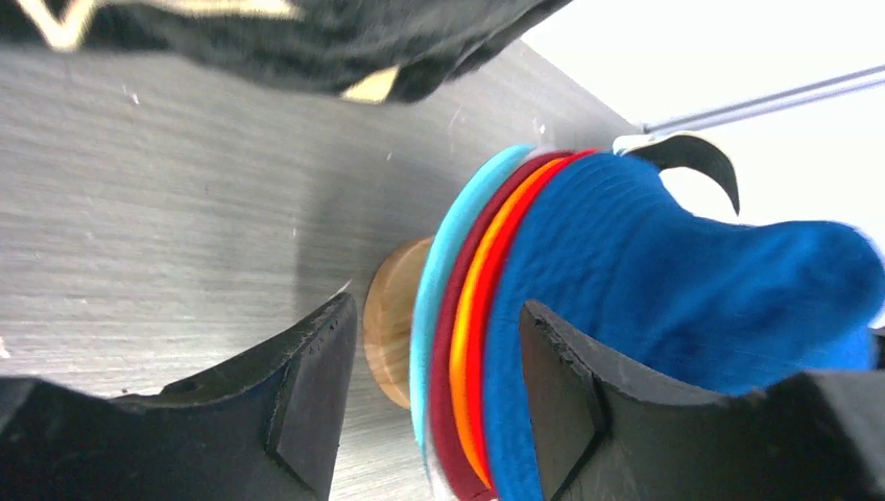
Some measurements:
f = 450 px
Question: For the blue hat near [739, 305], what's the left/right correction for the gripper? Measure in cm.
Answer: right: 12.9

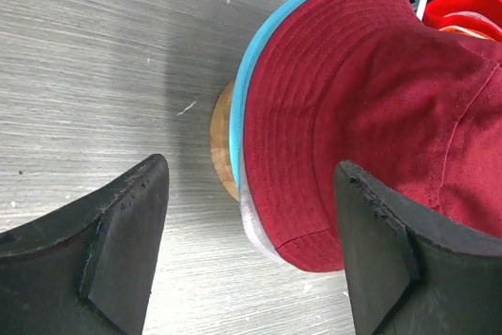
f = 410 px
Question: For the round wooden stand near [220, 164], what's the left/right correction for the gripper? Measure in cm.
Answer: left: 3.0

